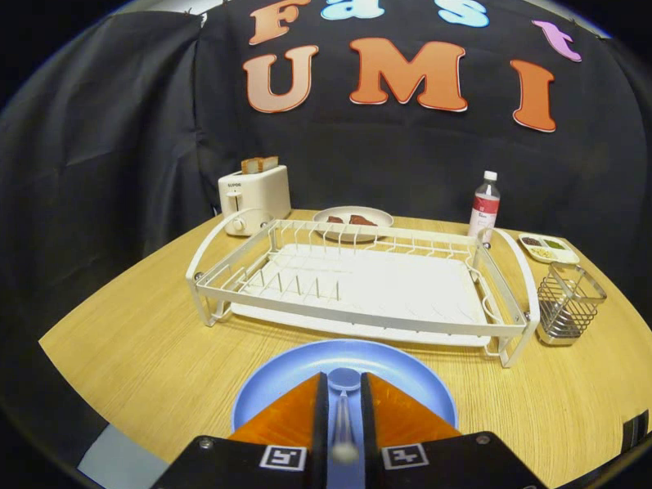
Please report the distance between the lens and the spot at (367, 319).
(A) 10 inches
(B) 27 inches
(C) 45 inches
(D) 17 inches
A

When you look at this photo, can you tell me which of the two, the spot at (161, 373) or the spot at (323, 138), is positioned farther away from the camera that took it?
(A) the spot at (161, 373)
(B) the spot at (323, 138)
B

Any idea how far the spot at (323, 138) is from the spot at (367, 319)?
(A) 28 inches
(B) 75 inches
(C) 46 inches
A

Find the distance between the spot at (258, 127) and the camera.
(A) 33 inches
(B) 21 inches
A

whats closer to the camera the spot at (426, 91) or the spot at (240, 290)
(A) the spot at (240, 290)
(B) the spot at (426, 91)
A

